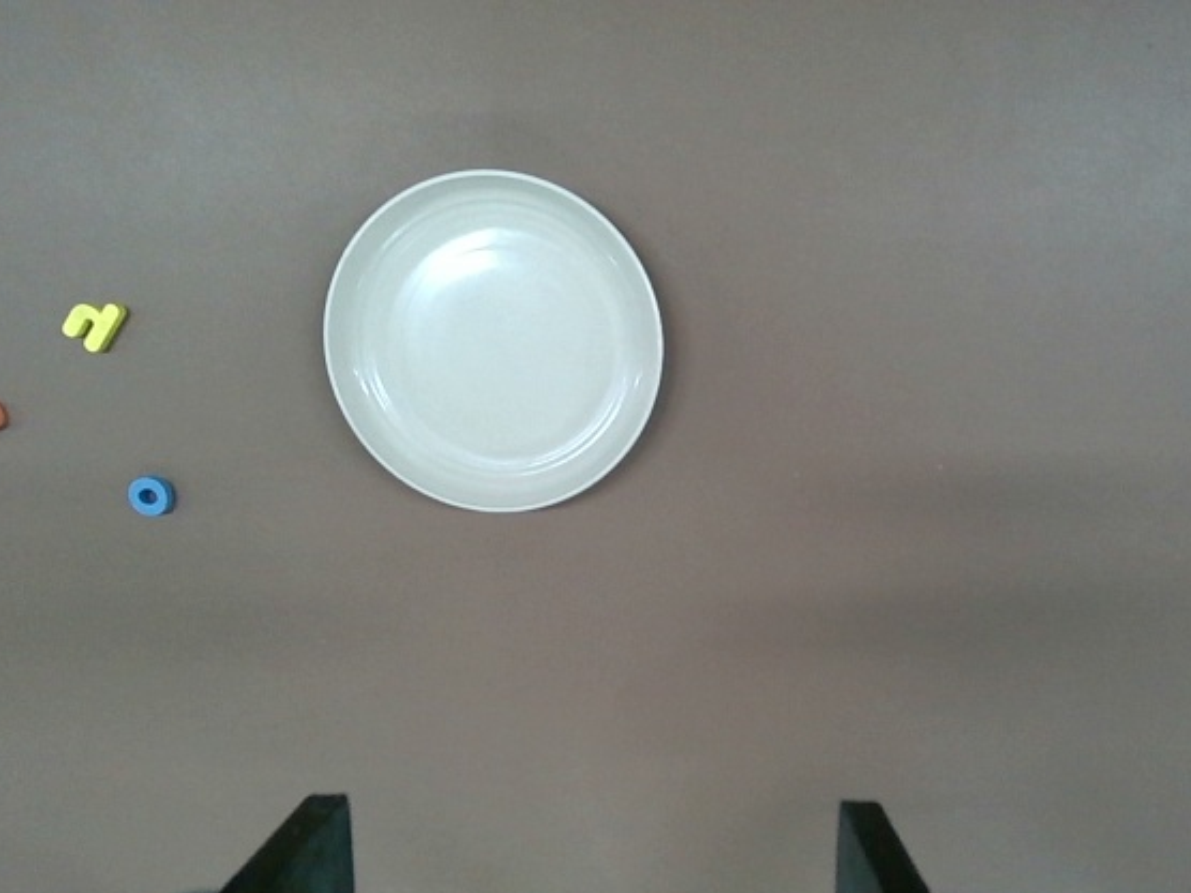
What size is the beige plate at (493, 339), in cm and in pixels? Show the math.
Actual size ~ 20.1 cm
Edges: (492, 170), (492, 512)
Size in the image = 512 - 170 = 342 px
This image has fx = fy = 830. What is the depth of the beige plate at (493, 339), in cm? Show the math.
Distance = focal length * actual size / size in the image = 830 * 20.1 / 342 = 48.8 cm
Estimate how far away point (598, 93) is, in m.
0.474
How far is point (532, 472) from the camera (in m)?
0.523
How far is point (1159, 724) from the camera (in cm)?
58.9
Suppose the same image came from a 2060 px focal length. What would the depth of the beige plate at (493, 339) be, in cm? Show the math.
Distance = focal length * actual size / size in the image = 2060 * 20.1 / 342 = 121.1 cm
